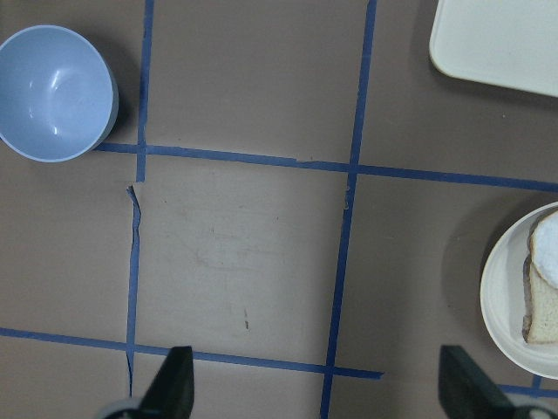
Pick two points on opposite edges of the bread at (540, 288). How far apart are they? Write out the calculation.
Physical size ≈ 13.8 cm
Opposite edges: (540, 219), (540, 343)
Size in the image = 343 − 219 = 124 px
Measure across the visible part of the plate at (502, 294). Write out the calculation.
Physical size ≈ 15.9 cm
Opposite edges: (519, 220), (519, 365)
Size in the image = 365 − 220 = 145 px
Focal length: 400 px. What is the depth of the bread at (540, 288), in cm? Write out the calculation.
Depth = focal length × physical size / size in the image = 400 × 13.8 / 124 = 44.5 cm
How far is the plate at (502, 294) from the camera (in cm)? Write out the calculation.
Depth = focal length × physical size / size in the image = 400 × 15.9 / 145 = 43.9 cm
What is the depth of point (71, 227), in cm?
47.7
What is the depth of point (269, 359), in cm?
48.4
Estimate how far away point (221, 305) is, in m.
0.479
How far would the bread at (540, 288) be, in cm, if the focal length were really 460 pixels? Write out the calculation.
Depth = focal length × physical size / size in the image = 460 × 13.8 / 124 = 51.2 cm
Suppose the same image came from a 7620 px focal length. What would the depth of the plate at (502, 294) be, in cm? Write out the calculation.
Depth = focal length × physical size / size in the image = 7620 × 15.9 / 145 = 835.6 cm
